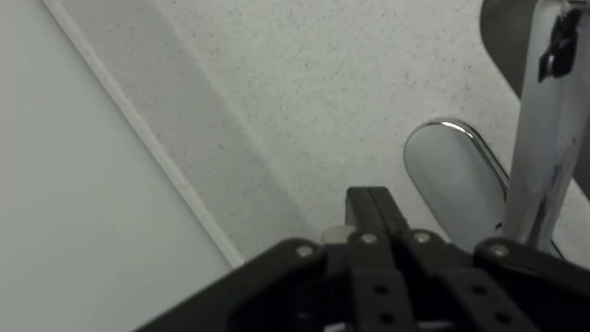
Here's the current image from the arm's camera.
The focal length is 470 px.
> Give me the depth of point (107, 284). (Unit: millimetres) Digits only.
291
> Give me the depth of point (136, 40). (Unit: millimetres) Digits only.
385
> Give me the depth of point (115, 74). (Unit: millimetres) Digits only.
351
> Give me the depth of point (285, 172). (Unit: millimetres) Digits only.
434
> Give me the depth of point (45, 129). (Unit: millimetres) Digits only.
305
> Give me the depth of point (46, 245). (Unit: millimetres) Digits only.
275
